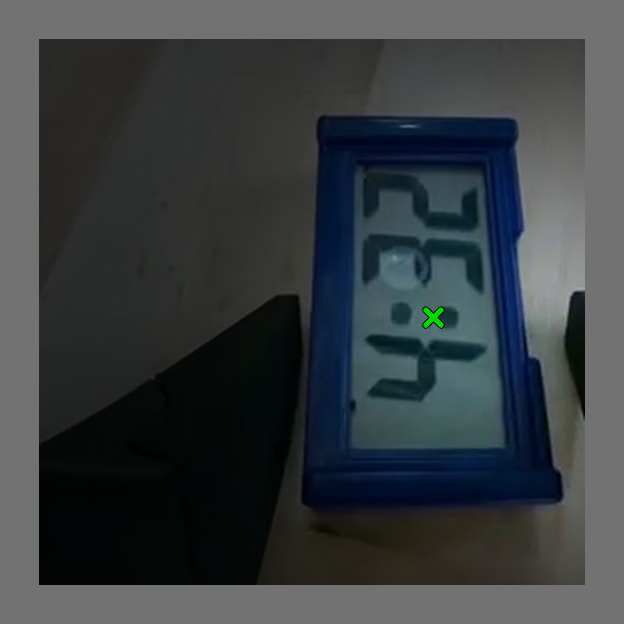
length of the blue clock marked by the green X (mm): 60
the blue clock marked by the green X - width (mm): 31
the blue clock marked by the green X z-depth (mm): 98
